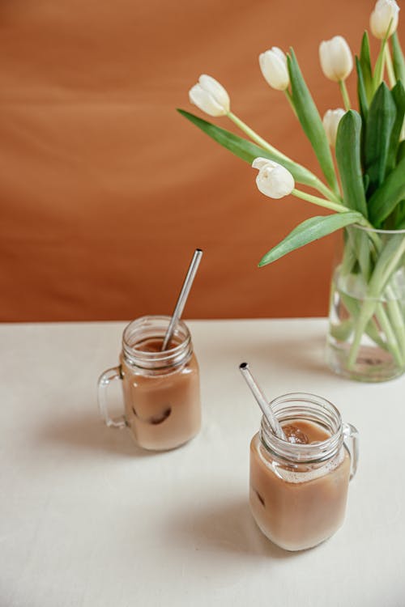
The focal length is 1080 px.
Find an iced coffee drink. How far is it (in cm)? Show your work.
Position in the image: (300, 476)
Endpoints: (292, 549), (311, 395)
Size in the image = √((311 − 292)² + (549 − 395)²) = 155 px
True size ≈ 13.6 cm
Depth = focal length × true size / size in the image = 1080 × 13.6 / 155 = 94.8 cm
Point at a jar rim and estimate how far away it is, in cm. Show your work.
Position in the image: (313, 414)
Endpoints: (261, 423), (342, 431)
Size in the image = √((342 − 261)² + (431 − 423)²) = 81 px
True size ≈ 7.2 cm
Depth = focal length × true size / size in the image = 1080 × 7.2 / 81 = 96.0 cm
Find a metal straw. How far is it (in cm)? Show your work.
Position in the image: (182, 297)
Endpoints: (162, 351), (200, 248)
Size in the image = √((200 − 162)² + (351 − 248)²) = 110 px
True size ≈ 10.6 cm
Depth = focal length × true size / size in the image = 1080 × 10.6 / 110 = 104.1 cm
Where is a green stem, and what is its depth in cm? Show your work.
Position in the image: (283, 157)
Endpoints: (227, 114), (340, 201)
Size in the image = √((340 − 227)² + (201 − 114)²) = 143 px
True size ≈ 14.6 cm
Depth = focal length × true size / size in the image = 1080 × 14.6 / 143 = 110.3 cm
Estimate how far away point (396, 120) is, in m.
1.067
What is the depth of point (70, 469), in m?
1.075
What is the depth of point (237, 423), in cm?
113.1
